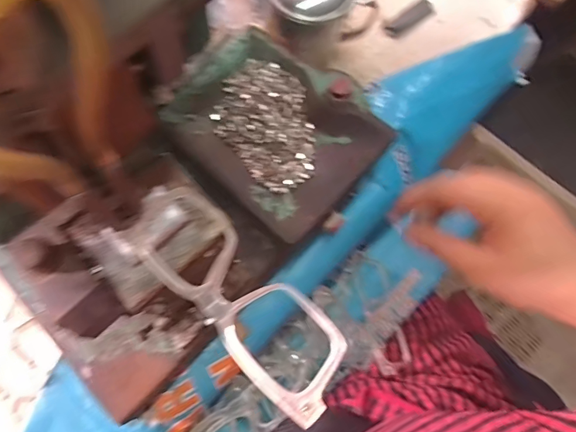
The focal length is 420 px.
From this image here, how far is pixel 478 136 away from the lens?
975mm

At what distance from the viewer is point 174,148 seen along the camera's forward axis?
0.382 metres

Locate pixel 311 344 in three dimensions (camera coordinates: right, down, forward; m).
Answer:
(0.023, 0.147, 0.496)

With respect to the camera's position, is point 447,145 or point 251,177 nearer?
point 251,177

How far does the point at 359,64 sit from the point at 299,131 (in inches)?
6.65

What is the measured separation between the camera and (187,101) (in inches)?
15.67

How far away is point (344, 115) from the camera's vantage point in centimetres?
40.2

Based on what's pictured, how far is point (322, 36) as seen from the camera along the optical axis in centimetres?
46.9

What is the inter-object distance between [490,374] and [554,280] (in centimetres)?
28.2

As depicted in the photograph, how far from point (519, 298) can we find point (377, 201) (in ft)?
0.605

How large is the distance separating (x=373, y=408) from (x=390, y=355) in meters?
0.087

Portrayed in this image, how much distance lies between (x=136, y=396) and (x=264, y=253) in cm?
16.1

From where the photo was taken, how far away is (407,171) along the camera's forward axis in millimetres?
473

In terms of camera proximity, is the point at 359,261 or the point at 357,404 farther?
the point at 359,261

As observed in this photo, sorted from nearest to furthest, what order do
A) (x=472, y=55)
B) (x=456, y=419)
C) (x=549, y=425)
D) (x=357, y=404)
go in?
1. (x=549, y=425)
2. (x=456, y=419)
3. (x=357, y=404)
4. (x=472, y=55)

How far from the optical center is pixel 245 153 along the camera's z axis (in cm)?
38.9

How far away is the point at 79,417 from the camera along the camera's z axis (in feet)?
1.177

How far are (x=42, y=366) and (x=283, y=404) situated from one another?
0.286 meters

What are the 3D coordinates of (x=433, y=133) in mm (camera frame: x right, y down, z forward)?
(158, -94, 488)

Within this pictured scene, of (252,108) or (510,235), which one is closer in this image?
(510,235)

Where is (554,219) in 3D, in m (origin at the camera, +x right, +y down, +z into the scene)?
(0.181, 0.001, 0.317)

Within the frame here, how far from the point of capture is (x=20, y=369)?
36.8 centimetres

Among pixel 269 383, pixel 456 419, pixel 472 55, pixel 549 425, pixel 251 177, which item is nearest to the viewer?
pixel 269 383
